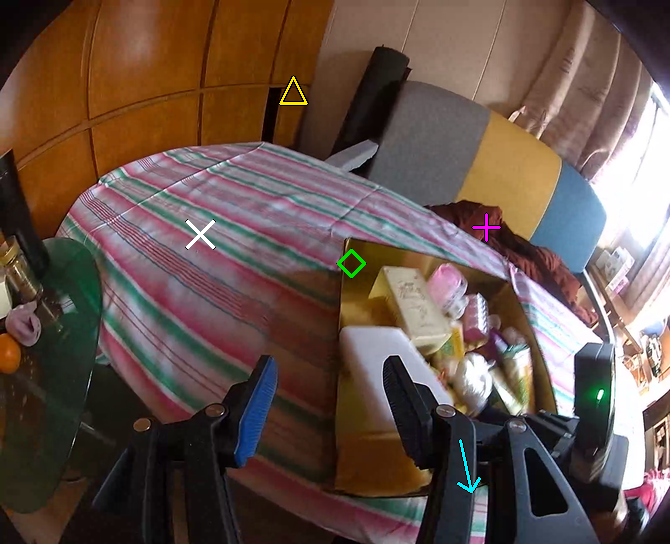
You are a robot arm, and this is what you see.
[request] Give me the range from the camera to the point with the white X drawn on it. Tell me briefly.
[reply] Around 33.3 cm.
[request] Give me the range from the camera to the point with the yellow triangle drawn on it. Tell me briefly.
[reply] That's 92.1 cm.
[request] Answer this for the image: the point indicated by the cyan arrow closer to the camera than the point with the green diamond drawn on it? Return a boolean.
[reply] True
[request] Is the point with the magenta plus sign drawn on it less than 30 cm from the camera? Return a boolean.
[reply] False
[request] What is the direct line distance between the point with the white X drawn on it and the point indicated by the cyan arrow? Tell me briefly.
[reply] Around 38.8 cm.
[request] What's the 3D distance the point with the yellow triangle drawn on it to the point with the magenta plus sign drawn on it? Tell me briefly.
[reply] Somewhere around 102.8 cm.
